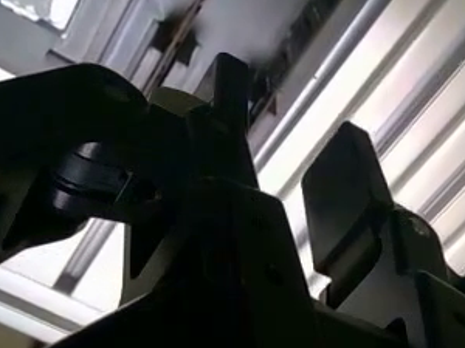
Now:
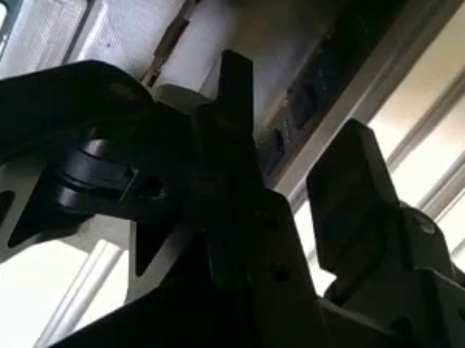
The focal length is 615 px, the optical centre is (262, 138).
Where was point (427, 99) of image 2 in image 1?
[393, 38]
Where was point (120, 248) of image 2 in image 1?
hidden
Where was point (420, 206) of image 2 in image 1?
[389, 124]
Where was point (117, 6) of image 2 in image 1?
out of view
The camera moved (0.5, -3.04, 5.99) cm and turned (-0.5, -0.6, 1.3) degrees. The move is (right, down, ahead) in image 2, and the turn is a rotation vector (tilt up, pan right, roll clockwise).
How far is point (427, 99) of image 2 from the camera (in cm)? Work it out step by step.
Same point in image 1: (393, 38)
Lens distortion: small
Corrected for the turn = (393, 38) rotated by (0.5, 0.6, -1.3) degrees = (398, 29)
Shift in y = 29 - 99 = -70 px
Pixels from centre = 29 - 138 = -109 px
Depth = (focal length * move down - pixels from centre * move ahead) / shift = (615 * (-3.04) - (-109) * 5.99) / (-70) = (-1869.6 - (-652.91)) / (-70) = -1216.69 / (-70) = 17.4 cm
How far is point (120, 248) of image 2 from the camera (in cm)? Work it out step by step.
Same point in image 1: hidden, so can't triangulate
Depth ≈ 19.8 cm
